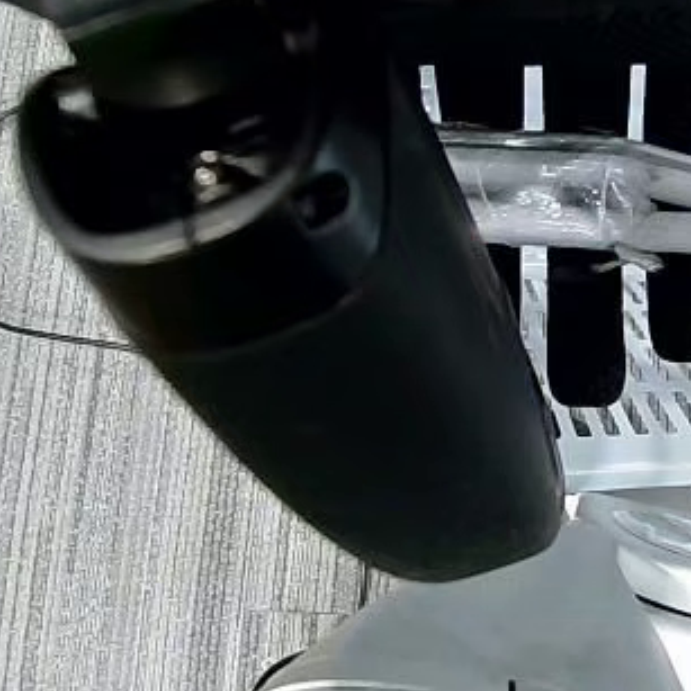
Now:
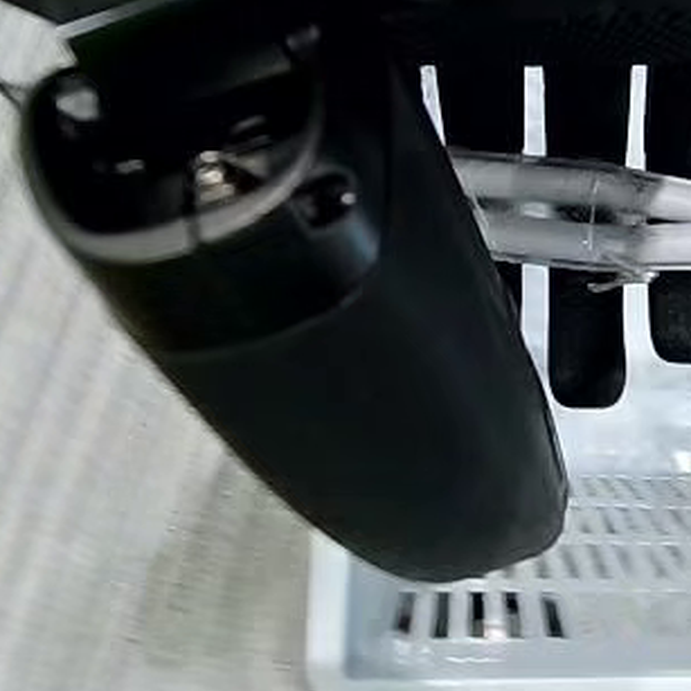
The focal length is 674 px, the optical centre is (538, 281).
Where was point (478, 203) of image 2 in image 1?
moved
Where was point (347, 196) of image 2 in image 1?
on the gripper
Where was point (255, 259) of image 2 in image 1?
on the gripper
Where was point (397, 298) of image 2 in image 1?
on the gripper
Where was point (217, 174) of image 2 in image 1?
on the gripper
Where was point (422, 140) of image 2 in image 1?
on the gripper
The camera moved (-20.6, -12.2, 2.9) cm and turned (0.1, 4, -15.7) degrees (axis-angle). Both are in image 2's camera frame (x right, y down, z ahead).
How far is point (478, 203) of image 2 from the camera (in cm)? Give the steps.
Match in image 1: it moved, so can't triangulate
Depth by eye ≈ 10.3 cm
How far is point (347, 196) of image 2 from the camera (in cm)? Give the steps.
Match in image 1: it moves with the camera, so can't triangulate
Depth by eye ≈ 5.1 cm
